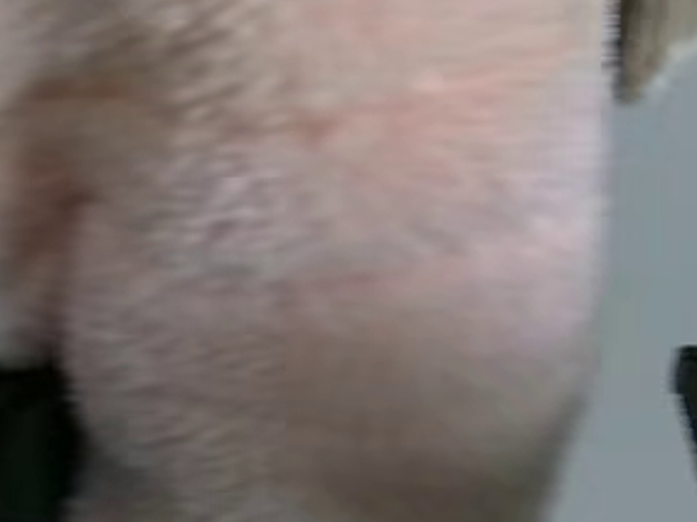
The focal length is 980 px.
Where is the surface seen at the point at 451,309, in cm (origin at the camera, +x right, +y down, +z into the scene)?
(0.8, 0.4, 7.8)

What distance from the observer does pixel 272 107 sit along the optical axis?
2.68 inches

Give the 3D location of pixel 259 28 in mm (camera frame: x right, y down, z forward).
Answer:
(-6, -16, 66)

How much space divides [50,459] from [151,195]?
23 mm

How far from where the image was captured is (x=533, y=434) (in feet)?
0.289

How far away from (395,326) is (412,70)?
0.065 ft

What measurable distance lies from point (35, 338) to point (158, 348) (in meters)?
0.011

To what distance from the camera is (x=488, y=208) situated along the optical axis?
0.251 feet

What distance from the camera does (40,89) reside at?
7.1cm

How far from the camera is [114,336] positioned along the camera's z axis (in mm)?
78

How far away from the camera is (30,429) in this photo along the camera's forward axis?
0.074 metres

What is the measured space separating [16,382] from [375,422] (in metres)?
0.030

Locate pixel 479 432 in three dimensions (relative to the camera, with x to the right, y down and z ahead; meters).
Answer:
(0.011, 0.015, 0.085)

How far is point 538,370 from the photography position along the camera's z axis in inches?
3.35

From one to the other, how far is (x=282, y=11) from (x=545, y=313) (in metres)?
0.035

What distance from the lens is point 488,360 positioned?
8.2 cm

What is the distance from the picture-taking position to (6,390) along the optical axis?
7.5cm
